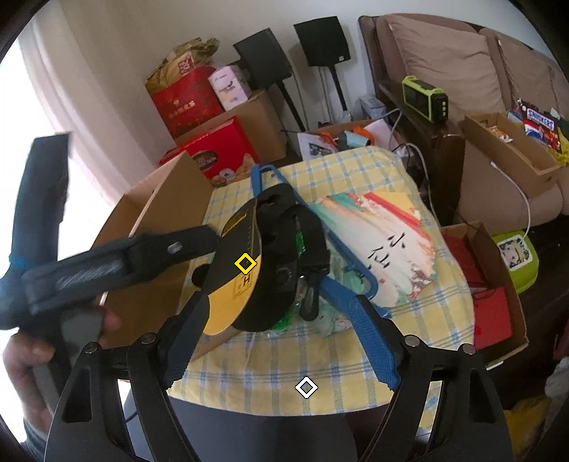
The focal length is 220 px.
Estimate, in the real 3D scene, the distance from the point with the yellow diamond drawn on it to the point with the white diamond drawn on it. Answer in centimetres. 13.0
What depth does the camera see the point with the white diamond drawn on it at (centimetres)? 16.3
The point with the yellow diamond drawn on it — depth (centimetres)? 19.4
